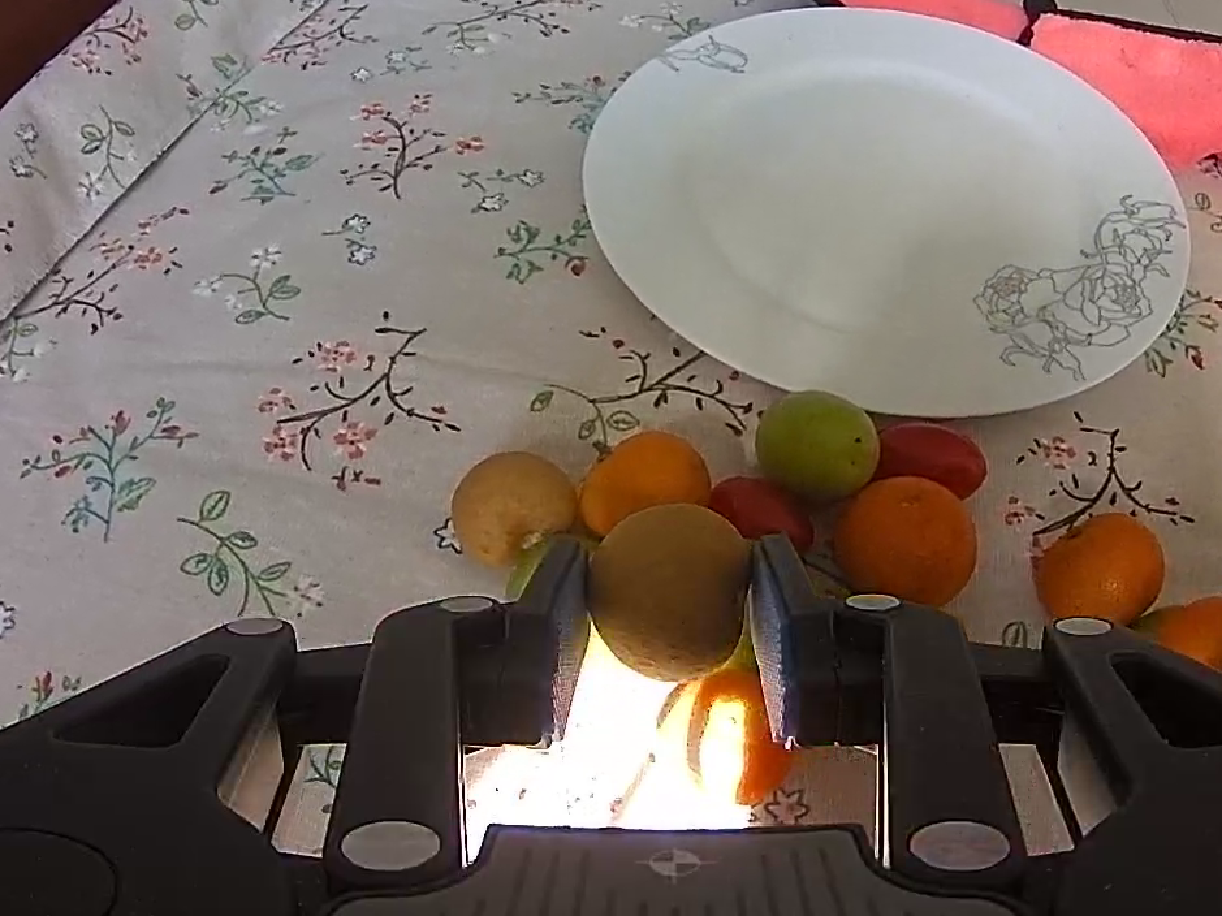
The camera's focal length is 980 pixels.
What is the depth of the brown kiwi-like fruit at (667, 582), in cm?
15.3
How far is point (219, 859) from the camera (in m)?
0.06
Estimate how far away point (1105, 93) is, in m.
0.35
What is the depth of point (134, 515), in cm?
22.9
